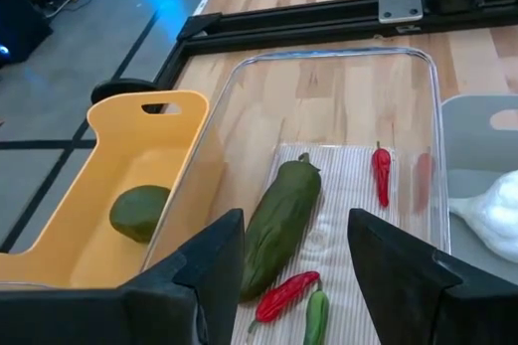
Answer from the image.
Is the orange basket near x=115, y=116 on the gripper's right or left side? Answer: Easy: left.
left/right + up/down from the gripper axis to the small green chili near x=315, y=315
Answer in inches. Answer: It's 1in right and 5in down.
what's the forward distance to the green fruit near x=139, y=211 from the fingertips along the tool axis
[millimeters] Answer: Roughly 157mm.
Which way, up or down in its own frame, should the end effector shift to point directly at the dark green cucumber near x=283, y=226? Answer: It's down in the gripper's frame.
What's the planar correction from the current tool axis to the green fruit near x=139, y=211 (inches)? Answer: Move 5in left and 3in down.
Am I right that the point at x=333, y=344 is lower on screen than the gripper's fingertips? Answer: Yes.
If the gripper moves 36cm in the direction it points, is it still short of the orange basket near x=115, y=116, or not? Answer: no
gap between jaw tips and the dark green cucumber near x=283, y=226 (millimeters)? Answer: 145mm from the fingertips.
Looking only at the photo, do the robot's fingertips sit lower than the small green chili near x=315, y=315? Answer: No.
